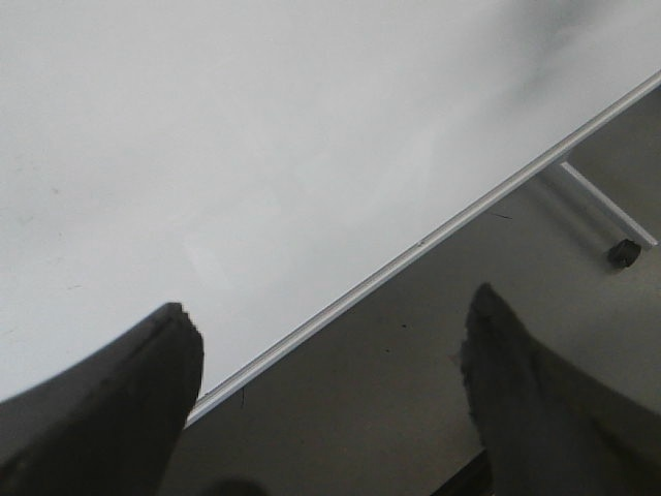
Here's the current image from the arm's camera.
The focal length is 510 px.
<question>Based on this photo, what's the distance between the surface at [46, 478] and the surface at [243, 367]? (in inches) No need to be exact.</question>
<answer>about 16 inches</answer>
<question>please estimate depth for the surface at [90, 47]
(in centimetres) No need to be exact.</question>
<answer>about 30 centimetres</answer>
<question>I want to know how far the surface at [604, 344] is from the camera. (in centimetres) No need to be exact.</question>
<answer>about 113 centimetres</answer>
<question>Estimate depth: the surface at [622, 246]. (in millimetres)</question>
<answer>about 1182 millimetres</answer>
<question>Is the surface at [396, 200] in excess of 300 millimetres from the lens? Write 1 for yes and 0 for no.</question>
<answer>1</answer>
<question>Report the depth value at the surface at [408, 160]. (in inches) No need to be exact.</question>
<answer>about 18 inches</answer>
